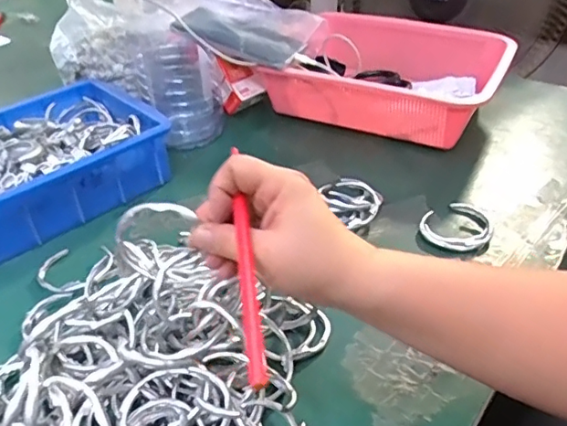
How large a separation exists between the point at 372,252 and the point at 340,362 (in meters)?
0.121

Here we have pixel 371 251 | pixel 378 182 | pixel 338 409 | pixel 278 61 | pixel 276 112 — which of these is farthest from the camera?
pixel 276 112

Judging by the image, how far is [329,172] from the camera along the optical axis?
61.3 centimetres

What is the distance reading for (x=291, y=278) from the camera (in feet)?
1.047

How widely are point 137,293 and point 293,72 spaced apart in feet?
1.128

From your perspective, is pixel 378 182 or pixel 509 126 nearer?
pixel 378 182

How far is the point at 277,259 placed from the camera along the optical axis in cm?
31.8

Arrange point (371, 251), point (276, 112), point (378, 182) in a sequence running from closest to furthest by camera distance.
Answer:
point (371, 251) → point (378, 182) → point (276, 112)

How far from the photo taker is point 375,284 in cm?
31.7

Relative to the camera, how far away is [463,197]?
0.580 meters

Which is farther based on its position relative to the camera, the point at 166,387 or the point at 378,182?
the point at 378,182

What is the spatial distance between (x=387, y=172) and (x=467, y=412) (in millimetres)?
287

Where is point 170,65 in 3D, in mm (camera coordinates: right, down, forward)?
(-144, -187, 686)

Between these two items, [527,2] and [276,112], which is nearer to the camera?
[276,112]

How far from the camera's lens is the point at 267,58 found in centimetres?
64.3

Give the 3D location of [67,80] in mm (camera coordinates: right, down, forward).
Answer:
(-275, -168, 687)

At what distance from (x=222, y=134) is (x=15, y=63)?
1.503 feet

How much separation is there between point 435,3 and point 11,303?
74.5 centimetres

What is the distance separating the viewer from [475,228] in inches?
20.76

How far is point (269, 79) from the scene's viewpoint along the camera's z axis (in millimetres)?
665

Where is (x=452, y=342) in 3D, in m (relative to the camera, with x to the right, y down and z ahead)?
(0.102, 0.078, 0.325)

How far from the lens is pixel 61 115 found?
633 millimetres

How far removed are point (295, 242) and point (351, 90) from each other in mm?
346
